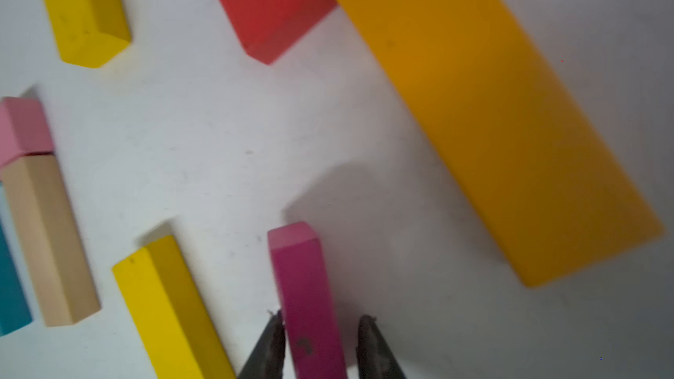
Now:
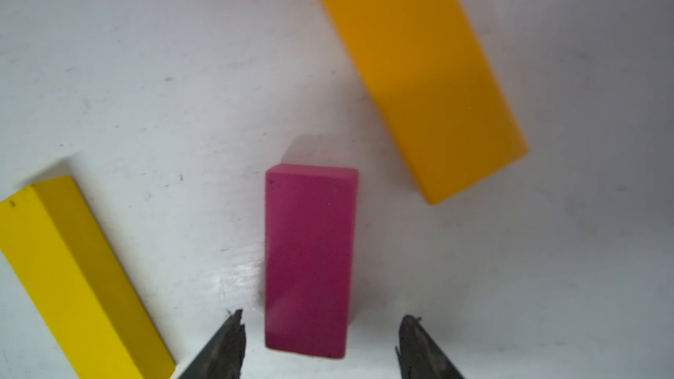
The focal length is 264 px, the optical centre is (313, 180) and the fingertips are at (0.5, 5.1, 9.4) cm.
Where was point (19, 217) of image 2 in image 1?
[136, 272]
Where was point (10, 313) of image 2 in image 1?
[126, 346]
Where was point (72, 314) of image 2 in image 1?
[170, 358]
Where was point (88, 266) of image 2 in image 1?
[183, 317]
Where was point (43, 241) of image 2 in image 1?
[152, 293]
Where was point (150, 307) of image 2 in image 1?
[232, 356]
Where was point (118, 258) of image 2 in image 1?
[206, 308]
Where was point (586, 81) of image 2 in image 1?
out of view
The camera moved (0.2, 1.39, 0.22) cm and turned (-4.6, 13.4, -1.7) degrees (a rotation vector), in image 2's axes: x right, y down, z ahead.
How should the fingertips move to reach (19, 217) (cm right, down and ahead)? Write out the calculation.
Same point in image 1: (136, 272)
Lens distortion: small, but non-square pixels can throw off triangulation
Estimated depth ≈ 9.6 cm
Right of the camera = (x - centre x) * depth / focal length = (19 - 313) * 9.6 / 264 = -10.7 cm
Down from the camera = (y - centre y) * depth / focal length = (217 - 180) * 9.6 / 264 = 1.3 cm
Offset = (right, down, depth) - fingertips = (-10.7, 1.3, 9.6) - (0.5, 5.1, 9.4) = (-11.2, -3.8, 0.2) cm
Is that point where the fingertips would close? no
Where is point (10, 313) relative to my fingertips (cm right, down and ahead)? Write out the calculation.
Same point in image 1: (126, 346)
Lens distortion: small, but non-square pixels can throw off triangulation
Estimated depth ≈ 12.6 cm
Right of the camera ≈ -14.5 cm
Down from the camera ≈ 5.9 cm
Offset = (right, down, depth) - fingertips = (-14.5, 5.9, 12.6) - (0.5, 5.1, 9.4) = (-15.0, 0.8, 3.2) cm
Is that point where the fingertips would close? no
